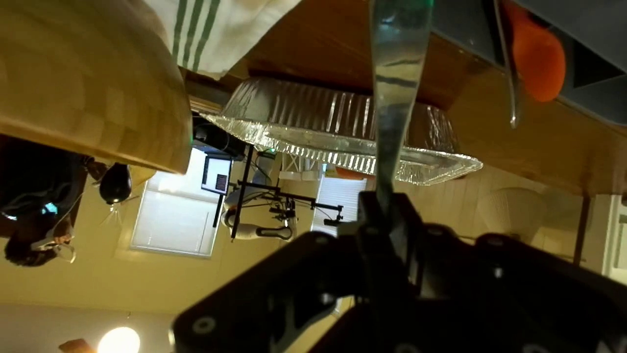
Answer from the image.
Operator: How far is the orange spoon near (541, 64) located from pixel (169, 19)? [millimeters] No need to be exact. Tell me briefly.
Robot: The direct distance between the orange spoon near (541, 64) and pixel (169, 19) works out to 294 mm.
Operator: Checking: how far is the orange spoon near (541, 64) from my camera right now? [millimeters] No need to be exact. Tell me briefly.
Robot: The estimated depth of the orange spoon near (541, 64) from the camera is 246 mm.
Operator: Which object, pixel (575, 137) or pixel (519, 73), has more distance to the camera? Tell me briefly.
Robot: Depth comparison of pixel (575, 137) and pixel (519, 73): the farther is pixel (575, 137).
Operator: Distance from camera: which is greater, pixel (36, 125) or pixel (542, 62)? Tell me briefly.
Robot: For pixel (36, 125) versus pixel (542, 62), the deeper object is pixel (542, 62).
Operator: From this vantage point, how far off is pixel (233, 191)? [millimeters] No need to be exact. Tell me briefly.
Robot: Relative to the camera, pixel (233, 191) sits at a depth of 2238 mm.
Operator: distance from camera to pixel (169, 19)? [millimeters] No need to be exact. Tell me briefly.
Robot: The distance from the camera to pixel (169, 19) is 312 mm.
